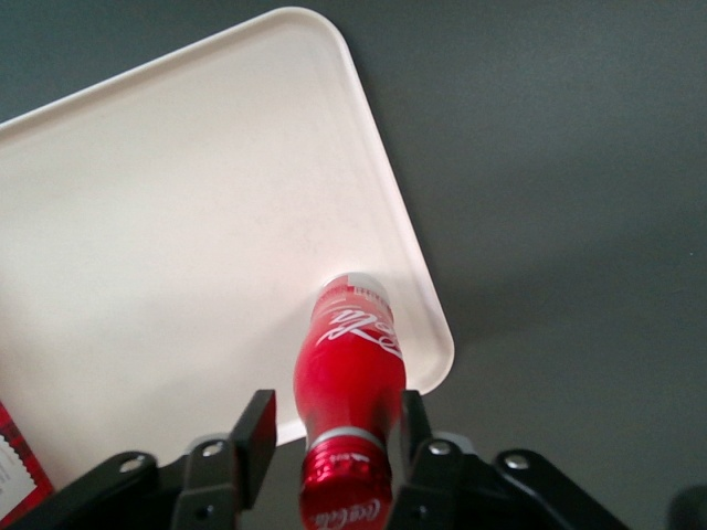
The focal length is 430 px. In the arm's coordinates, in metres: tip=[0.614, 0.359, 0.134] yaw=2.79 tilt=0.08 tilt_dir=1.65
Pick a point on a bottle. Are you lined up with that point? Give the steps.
Bottle: at (347, 359)
Spot straight below the gripper: (331, 411)
Gap right in the picture ≈ 0.006 m
Gap up in the picture ≈ 0.015 m
Picture right, in the arm's axes = (cos(yaw), sin(yaw)) = (cos(2.79), sin(2.79)) = (-0.939, 0.344)
Picture up, in the arm's axes = (-sin(yaw), cos(yaw)) = (-0.344, -0.939)
Move = gap right × picture right + gap up × picture up = 0.006 × (-0.939, 0.344) + 0.015 × (-0.344, -0.939) = (-0.011, -0.012) m
Target = tip + move = (0.614, 0.359) + (-0.011, -0.012) = (0.603, 0.347) m
Length of the move = √((-0.011)² + (-0.012)²) = 0.016 m
Lined up (within 0.02 m)? 0.016 < 0.02, so yes
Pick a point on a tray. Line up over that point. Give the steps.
Tray: at (167, 221)
Spot straight below the gripper: (331, 411)
Gap right in the picture ≈ -0.108 m
Gap up in the picture ≈ 0.059 m
Picture right, in the arm's axes = (cos(yaw), sin(yaw)) = (cos(2.79), sin(2.79)) = (-0.939, 0.344)
Picture up, in the arm's axes = (-sin(yaw), cos(yaw)) = (-0.344, -0.939)
Move = gap right × picture right + gap up × picture up = -0.108 × (-0.939, 0.344) + 0.059 × (-0.344, -0.939) = (0.081, -0.093) m
Target = tip + move = (0.614, 0.359) + (0.081, -0.093) = (0.695, 0.266) m
Length of the move = √(0.081² + (-0.093)²) = 0.123 m
Lined up before the move (within 0.02 m)? 0.123 ≥ 0.02, so no
